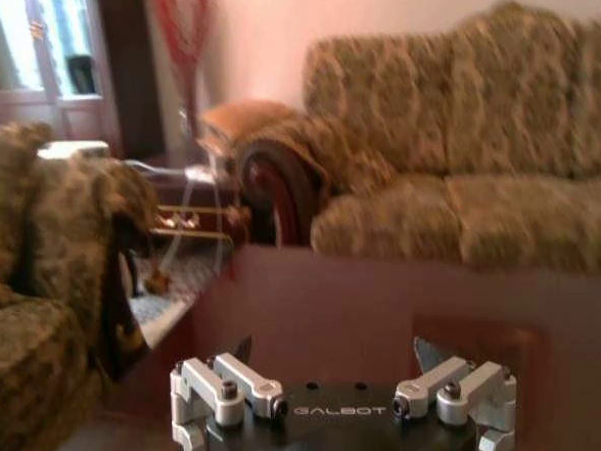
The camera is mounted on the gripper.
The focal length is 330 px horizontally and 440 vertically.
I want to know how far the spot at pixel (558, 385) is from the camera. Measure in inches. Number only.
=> 16.9
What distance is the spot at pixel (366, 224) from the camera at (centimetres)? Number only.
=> 118.7
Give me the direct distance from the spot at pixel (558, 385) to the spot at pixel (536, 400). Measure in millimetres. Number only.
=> 46
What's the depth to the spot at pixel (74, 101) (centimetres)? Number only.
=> 208.7
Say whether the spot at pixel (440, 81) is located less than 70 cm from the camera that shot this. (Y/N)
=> N
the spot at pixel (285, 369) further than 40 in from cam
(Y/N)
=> N
